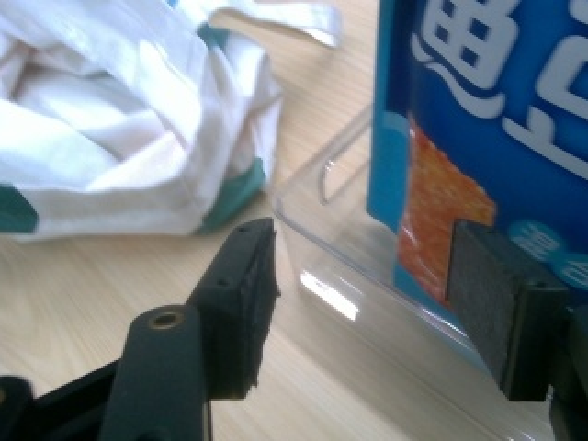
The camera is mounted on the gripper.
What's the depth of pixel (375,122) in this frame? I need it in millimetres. 186 mm from the camera.
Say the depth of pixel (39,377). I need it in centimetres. Approximately 22.0 cm.
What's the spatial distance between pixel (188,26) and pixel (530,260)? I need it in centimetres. I get 22.8 cm.
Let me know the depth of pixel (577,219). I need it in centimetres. Depth: 10.6 cm.
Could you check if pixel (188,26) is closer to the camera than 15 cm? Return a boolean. False
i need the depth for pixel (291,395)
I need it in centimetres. Close to 20.0 cm.
